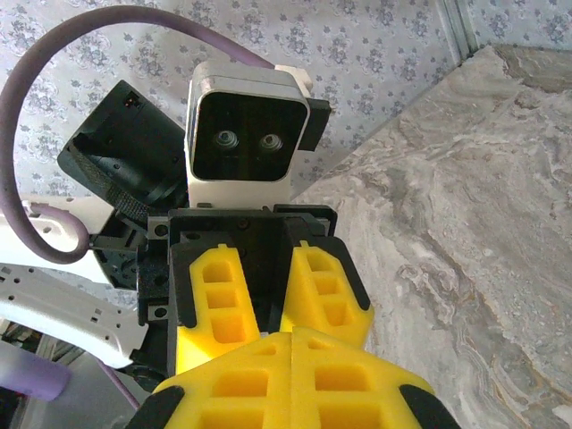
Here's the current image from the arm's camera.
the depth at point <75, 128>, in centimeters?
around 60.3 centimeters
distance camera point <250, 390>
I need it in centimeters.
around 7.3 centimeters
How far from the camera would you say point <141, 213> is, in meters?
around 0.224 meters
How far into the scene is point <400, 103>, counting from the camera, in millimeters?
around 777 millimeters
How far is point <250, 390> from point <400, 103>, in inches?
around 31.7 inches
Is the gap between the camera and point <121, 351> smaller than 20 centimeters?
no
